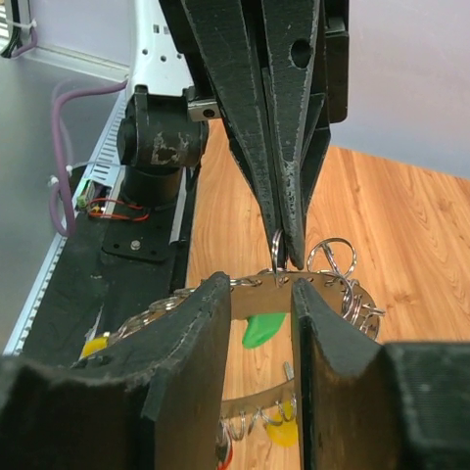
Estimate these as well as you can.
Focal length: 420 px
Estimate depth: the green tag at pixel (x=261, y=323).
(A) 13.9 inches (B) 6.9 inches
(B) 6.9 inches

